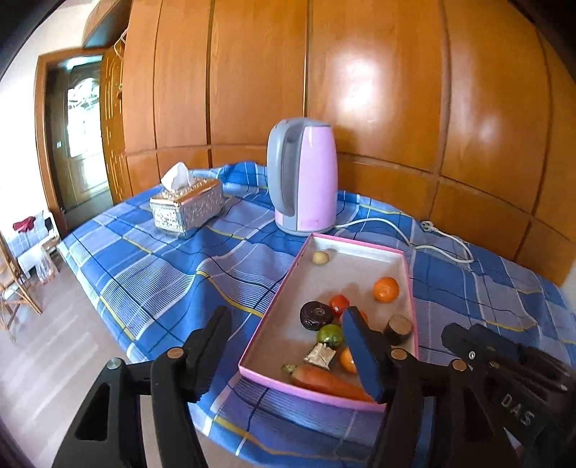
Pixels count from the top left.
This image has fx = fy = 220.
Query: Give the depth of the silver tissue box seen at (187, 208) relative to the camera. [inches]
Result: About 17.8 inches
Query: Less than 30 inches from the camera: is that where the wood-panelled wall seen at (396, 90) is?
Result: Yes
Query: Compute the depth of the point at (440, 232) in camera coordinates. [inches]
Result: About 20.1 inches
Query: In terms of depth, which comes first from the camera: the blue plaid cloth seen at (162, 274) or the pink electric kettle seen at (306, 180)?
Result: The blue plaid cloth
